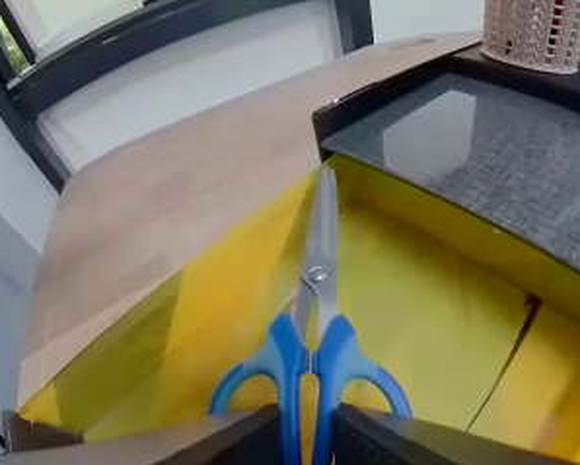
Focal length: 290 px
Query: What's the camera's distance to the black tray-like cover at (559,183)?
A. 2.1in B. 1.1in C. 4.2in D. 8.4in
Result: C
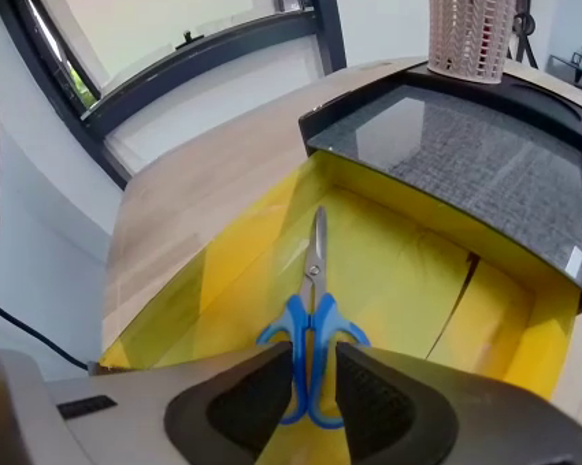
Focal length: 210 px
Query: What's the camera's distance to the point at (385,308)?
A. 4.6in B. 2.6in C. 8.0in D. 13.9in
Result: A
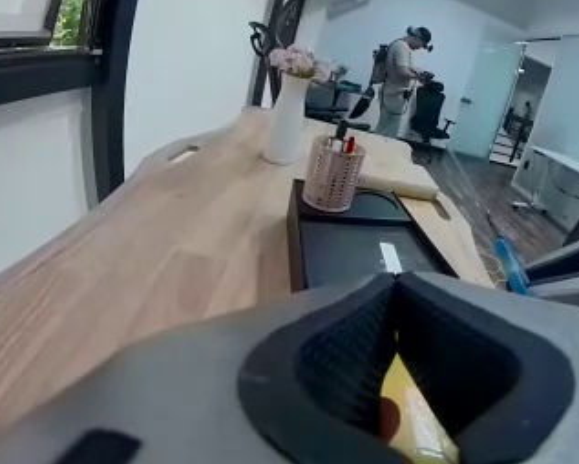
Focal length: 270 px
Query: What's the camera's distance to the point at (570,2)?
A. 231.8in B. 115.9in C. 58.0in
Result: C
